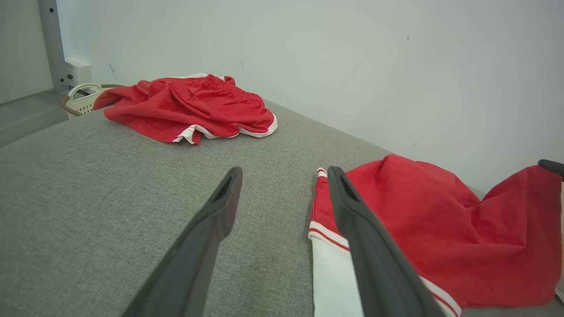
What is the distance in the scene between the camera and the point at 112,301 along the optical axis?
0.431ft

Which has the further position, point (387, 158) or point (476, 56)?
point (476, 56)

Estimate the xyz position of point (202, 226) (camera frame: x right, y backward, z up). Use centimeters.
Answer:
(-2.6, -7.2, -2.5)

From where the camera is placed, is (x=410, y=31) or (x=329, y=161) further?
(x=410, y=31)

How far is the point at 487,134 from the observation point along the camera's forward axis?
1.858 ft

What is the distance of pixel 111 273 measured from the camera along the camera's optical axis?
0.142m

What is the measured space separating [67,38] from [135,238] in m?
0.923

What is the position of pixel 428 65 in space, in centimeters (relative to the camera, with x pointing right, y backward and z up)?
(37.4, -53.0, 21.4)

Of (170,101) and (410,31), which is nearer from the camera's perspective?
(170,101)

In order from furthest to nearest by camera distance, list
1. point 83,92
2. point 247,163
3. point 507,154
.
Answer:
1. point 83,92
2. point 507,154
3. point 247,163

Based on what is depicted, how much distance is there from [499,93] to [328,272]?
67.0 cm

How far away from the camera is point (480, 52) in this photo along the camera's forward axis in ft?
1.624

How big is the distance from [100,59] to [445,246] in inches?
39.37

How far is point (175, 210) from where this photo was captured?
0.614 ft

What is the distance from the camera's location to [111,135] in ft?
0.790

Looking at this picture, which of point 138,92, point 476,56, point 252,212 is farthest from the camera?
point 476,56

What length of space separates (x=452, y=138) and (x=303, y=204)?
23.25 inches

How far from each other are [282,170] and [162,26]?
62.7 centimetres

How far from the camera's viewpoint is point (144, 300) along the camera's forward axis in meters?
0.051

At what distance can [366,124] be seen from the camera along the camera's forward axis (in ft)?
2.035

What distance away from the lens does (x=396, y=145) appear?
63.0 cm

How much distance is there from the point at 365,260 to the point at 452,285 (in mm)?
207

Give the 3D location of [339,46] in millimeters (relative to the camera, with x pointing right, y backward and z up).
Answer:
(154, -551, 270)
